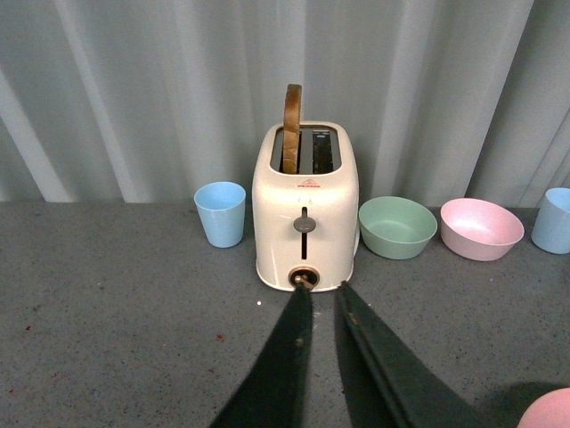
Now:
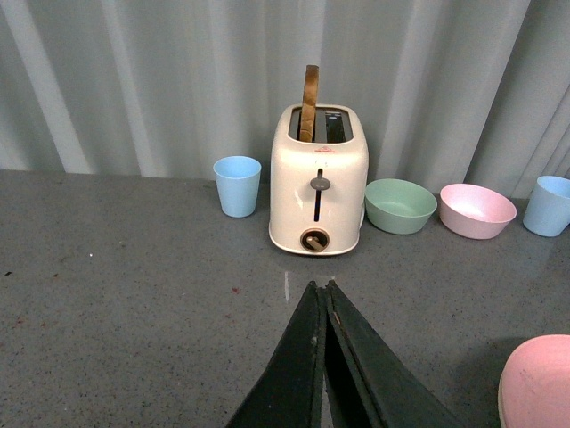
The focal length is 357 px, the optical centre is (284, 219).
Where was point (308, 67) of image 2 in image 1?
[289, 87]
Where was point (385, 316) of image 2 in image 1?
hidden
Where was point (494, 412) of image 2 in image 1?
out of view
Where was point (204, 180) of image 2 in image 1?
[189, 204]
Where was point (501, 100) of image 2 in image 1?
[504, 107]
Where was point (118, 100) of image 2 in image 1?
[91, 125]
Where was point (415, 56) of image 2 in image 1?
[407, 66]
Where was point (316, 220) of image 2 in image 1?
[304, 258]
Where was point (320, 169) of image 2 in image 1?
[304, 208]
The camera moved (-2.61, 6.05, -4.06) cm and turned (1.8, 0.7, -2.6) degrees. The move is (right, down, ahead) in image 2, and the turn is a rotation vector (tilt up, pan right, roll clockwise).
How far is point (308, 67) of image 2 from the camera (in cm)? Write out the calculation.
In image 1: (289, 87)
Lens distortion: small
Without the rotation = (289, 87) rotated by (-1.8, -0.7, 2.6) degrees = (290, 100)
Shift in y = 100 - 67 = 33 px
Pixels from centre = 100 - 219 = -119 px
Depth = (focal length * move down - pixels from centre * move ahead) / shift = (357 * 6.05 - (-119) * (-4.06)) / 33 = (2159.85 - 483.14) / 33 = 1676.71 / 33 = 50.8 cm
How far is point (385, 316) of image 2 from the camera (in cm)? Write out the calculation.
In image 1: hidden, so can't triangulate
Depth by eye: about 43.8 cm
